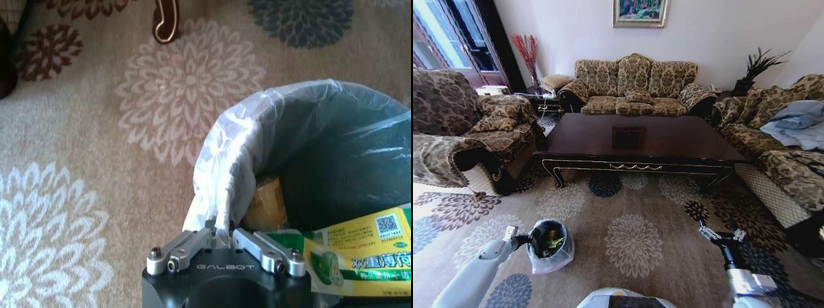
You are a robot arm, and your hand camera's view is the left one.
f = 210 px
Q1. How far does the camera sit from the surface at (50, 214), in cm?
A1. roughly 51.7 cm

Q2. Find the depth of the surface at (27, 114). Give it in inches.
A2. roughly 25.2 in

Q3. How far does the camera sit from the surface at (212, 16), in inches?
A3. roughly 31.0 in

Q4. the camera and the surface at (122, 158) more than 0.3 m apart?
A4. yes

